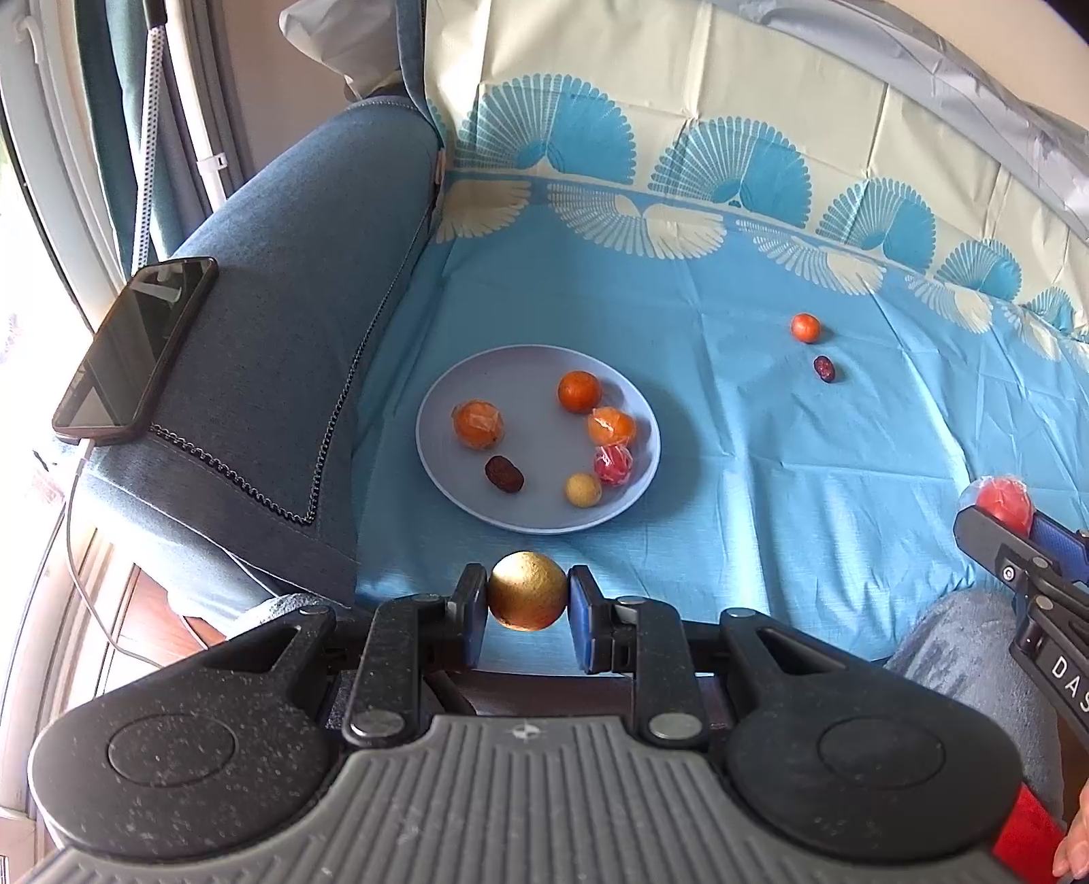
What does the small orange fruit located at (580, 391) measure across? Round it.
4 centimeters
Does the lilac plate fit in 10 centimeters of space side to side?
no
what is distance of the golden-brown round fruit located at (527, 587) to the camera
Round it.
13 centimeters
